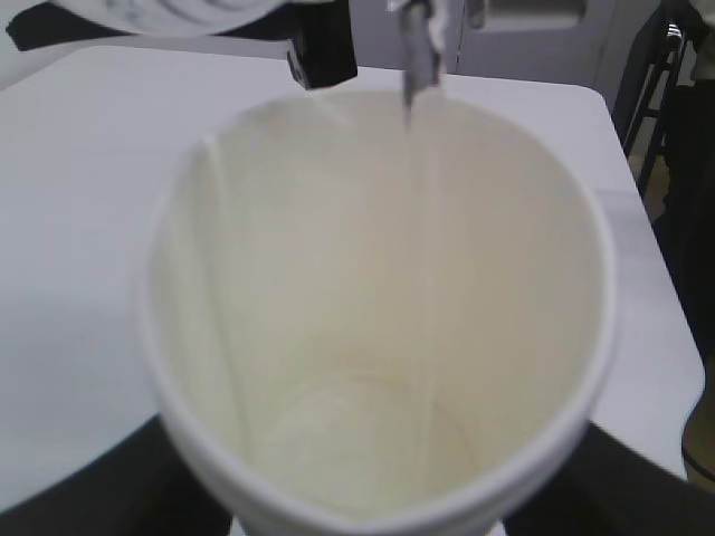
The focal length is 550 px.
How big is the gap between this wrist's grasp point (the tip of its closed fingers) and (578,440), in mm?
49

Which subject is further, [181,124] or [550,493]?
[181,124]

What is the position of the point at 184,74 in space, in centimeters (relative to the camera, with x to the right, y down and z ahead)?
(-18.5, -18.8, 59.1)

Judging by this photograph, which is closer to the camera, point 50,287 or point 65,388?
point 65,388

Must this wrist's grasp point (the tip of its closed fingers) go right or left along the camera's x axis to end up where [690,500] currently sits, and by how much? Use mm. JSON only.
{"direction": "right", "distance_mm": 38}

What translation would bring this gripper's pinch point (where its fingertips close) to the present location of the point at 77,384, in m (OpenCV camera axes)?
(-0.138, 0.034, 0.148)

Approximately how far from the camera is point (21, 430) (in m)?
0.248

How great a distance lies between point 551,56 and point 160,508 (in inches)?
62.15

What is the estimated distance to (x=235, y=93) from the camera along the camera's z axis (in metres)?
0.553

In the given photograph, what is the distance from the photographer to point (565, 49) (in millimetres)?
1433

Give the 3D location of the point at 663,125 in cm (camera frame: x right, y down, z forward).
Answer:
(57.9, -23.5, 105.2)

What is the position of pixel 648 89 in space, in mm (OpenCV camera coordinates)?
(522, -287, 996)

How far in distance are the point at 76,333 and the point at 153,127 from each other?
25.1 cm

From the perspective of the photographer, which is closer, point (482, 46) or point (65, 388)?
point (65, 388)

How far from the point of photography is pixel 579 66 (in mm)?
1448

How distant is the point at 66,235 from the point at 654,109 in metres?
1.088

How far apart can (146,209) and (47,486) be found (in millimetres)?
204

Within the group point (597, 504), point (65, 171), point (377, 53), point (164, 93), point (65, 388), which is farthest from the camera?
point (377, 53)

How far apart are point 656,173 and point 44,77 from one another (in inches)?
41.90

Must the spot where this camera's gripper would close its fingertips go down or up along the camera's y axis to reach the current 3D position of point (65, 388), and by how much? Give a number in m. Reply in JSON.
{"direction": "down", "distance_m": 0.035}

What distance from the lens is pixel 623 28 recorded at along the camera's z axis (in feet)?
4.472

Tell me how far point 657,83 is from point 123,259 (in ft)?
3.204

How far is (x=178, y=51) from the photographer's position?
64.3cm

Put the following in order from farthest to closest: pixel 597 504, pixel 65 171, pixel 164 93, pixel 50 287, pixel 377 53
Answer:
pixel 377 53
pixel 164 93
pixel 65 171
pixel 50 287
pixel 597 504

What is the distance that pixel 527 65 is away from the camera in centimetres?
148.5

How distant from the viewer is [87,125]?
492 mm

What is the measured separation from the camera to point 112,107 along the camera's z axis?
52.2cm
